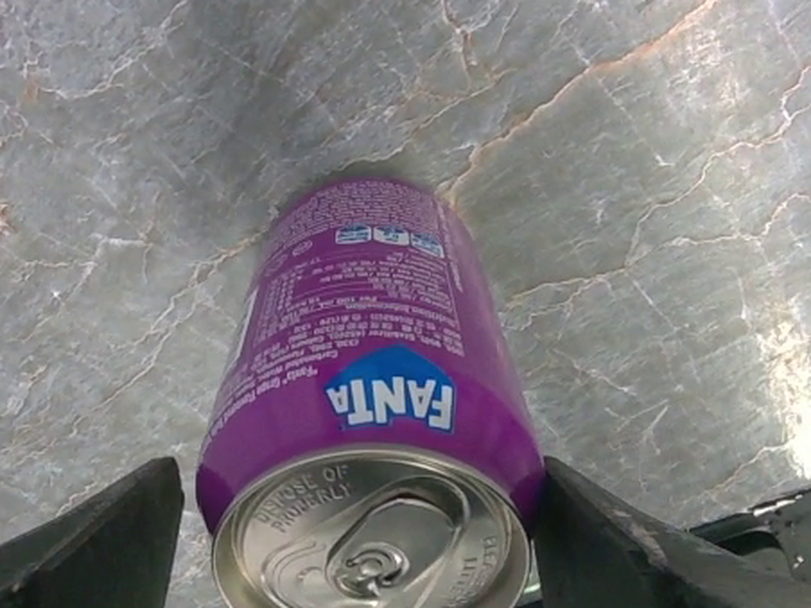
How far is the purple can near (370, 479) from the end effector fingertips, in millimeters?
About 39 millimetres
